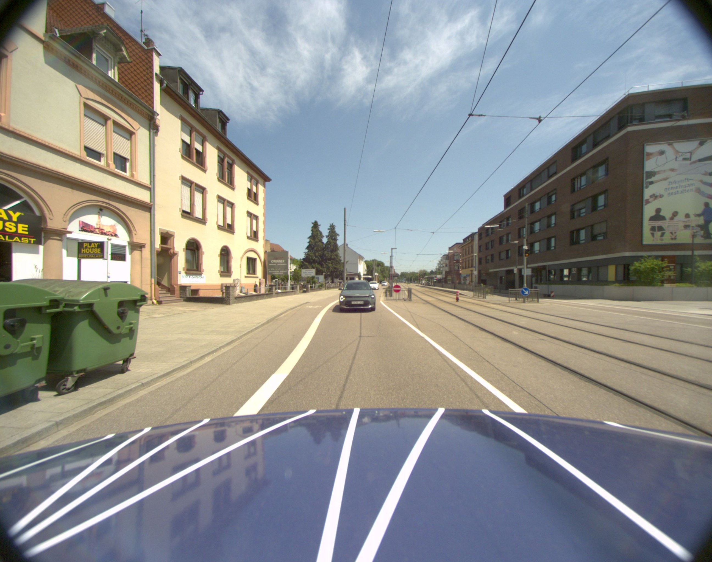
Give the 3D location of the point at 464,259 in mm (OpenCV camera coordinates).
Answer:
(31703, -7217, 74269)

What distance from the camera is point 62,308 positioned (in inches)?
123

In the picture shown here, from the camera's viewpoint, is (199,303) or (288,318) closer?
(288,318)

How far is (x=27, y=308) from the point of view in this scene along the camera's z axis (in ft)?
9.08

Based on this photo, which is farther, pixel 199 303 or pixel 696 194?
pixel 696 194

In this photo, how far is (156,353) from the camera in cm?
557

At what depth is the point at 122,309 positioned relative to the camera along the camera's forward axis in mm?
3731

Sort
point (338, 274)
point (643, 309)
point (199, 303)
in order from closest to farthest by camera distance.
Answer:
point (199, 303), point (643, 309), point (338, 274)

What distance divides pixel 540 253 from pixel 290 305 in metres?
34.7

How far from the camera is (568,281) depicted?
2852 centimetres

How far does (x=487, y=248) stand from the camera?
54.9 metres

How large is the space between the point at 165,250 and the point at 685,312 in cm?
2808

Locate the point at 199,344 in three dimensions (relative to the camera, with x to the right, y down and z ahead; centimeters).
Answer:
(-404, 155, 639)

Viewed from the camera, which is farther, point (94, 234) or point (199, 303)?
point (199, 303)

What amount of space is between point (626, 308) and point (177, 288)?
2706cm

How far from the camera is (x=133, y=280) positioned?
11.4 m

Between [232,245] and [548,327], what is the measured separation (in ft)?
64.3

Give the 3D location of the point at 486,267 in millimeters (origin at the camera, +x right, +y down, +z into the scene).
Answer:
(28429, -3609, 54981)

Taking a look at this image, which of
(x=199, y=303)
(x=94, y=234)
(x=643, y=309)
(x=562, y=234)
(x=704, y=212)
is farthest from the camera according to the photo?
(x=562, y=234)

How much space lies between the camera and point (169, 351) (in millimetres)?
5717

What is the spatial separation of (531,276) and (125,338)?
44.9 metres

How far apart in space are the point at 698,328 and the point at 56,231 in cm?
2263

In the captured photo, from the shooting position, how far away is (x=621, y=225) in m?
21.6
